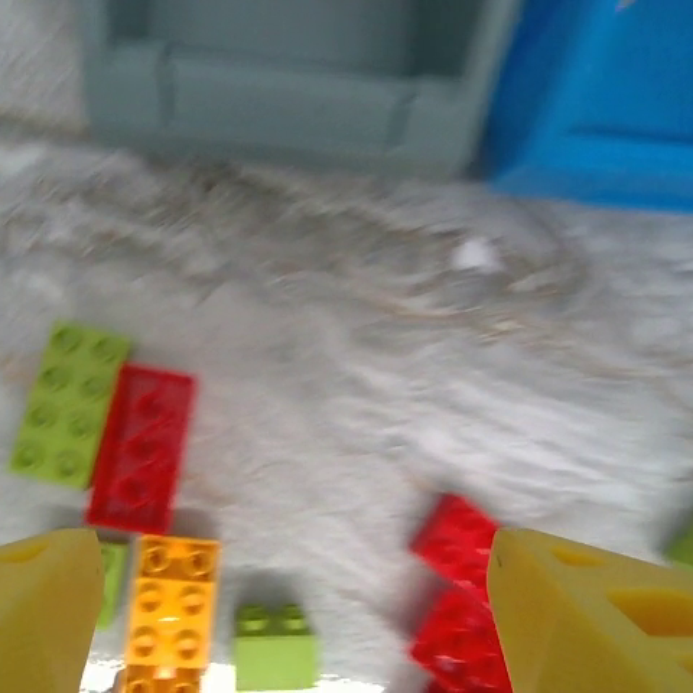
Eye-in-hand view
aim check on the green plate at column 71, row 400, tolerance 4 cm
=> no
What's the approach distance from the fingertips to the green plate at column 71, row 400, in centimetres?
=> 12.3 cm
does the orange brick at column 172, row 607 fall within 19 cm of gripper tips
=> yes
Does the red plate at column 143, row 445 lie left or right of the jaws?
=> left
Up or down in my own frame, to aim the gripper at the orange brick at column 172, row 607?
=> down
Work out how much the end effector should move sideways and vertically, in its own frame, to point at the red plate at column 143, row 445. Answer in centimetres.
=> left: 6.0 cm and down: 6.0 cm
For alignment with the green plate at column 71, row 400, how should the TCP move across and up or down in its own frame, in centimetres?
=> left: 8.8 cm and down: 4.4 cm
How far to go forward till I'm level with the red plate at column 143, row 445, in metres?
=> 0.116 m
